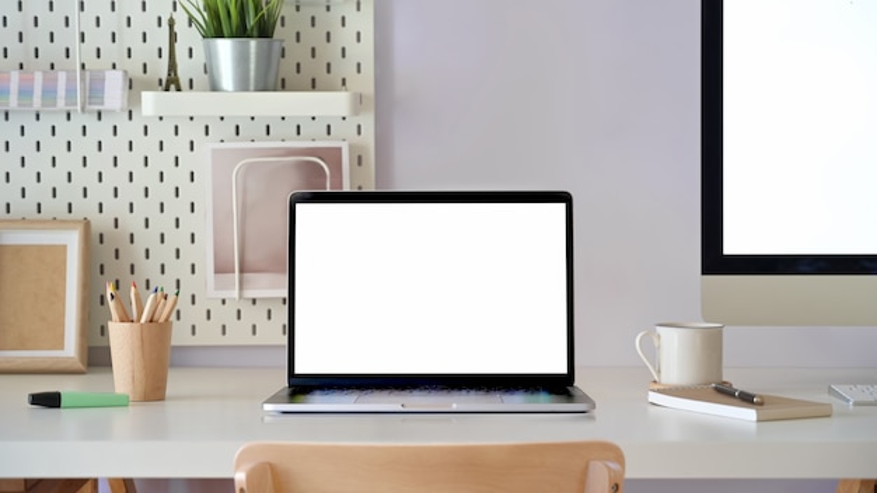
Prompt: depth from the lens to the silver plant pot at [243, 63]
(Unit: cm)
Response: About 196.1 cm

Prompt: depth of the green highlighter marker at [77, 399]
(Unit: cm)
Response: About 175.3 cm

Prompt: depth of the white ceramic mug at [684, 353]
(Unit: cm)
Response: About 184.1 cm

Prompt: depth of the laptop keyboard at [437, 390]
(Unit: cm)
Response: About 182.6 cm

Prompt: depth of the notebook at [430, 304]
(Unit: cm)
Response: About 185.0 cm

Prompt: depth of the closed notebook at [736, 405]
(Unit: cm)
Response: About 170.7 cm

